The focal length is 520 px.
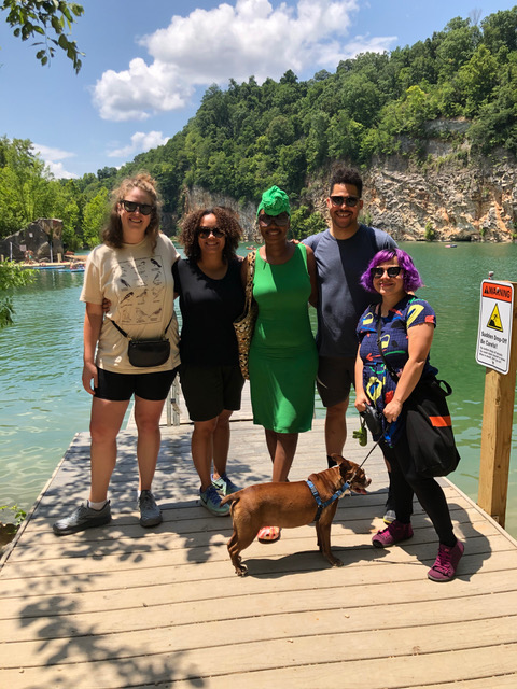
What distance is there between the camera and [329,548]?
2867 mm

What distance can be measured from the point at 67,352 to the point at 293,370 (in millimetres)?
12657

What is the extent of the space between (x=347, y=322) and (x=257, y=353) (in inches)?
23.0

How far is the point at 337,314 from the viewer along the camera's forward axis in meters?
3.18

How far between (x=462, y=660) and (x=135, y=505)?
7.48ft

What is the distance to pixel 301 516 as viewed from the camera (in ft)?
9.16

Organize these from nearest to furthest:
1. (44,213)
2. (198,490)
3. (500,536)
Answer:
1. (500,536)
2. (198,490)
3. (44,213)

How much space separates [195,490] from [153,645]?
167 centimetres

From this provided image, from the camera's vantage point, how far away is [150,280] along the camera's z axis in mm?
3043

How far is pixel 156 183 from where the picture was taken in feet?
10.4

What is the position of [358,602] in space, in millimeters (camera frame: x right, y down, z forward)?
(483, 1251, 2498)

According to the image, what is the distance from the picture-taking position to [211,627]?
91.6 inches

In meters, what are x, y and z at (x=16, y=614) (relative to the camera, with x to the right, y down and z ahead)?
(-1.15, 1.28, 2.45)

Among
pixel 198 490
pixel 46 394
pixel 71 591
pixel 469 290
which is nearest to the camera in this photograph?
pixel 71 591

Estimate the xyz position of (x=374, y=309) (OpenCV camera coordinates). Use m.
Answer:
(0.65, -0.20, 2.88)

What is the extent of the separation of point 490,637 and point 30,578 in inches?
89.6

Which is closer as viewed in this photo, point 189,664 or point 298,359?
point 189,664

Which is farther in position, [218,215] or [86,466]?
[86,466]

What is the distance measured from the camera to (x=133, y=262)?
3.04m

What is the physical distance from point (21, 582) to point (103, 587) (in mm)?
454

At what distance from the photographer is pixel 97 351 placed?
3.16 meters

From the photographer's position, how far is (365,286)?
2916mm

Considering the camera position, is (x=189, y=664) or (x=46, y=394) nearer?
(x=189, y=664)
